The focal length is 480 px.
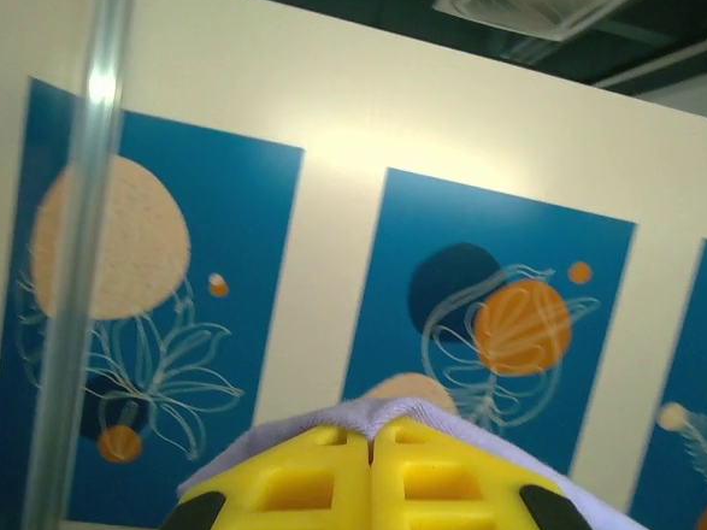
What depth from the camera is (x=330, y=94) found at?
668 millimetres

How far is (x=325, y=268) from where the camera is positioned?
0.702 metres

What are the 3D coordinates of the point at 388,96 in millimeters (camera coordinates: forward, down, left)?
(676, -241, -50)

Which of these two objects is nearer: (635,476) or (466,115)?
(466,115)

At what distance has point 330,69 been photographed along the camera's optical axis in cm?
66.3

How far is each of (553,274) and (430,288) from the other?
199 millimetres

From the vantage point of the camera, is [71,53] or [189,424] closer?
[71,53]

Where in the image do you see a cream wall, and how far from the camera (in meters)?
[329,154], 0.679 meters

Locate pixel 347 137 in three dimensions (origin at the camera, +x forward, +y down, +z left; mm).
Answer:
(678, -182, 8)

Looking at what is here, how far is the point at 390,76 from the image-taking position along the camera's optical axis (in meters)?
0.673

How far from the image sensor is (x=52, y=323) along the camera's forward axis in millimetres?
634

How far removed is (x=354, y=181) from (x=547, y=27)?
9.805 feet

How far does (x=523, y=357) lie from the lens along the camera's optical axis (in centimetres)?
75.2

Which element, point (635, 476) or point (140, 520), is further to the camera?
point (635, 476)

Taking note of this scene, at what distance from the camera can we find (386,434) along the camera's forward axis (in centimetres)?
8.2

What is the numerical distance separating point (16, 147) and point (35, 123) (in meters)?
0.041

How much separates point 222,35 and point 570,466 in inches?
34.02

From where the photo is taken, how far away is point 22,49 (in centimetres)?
49.2
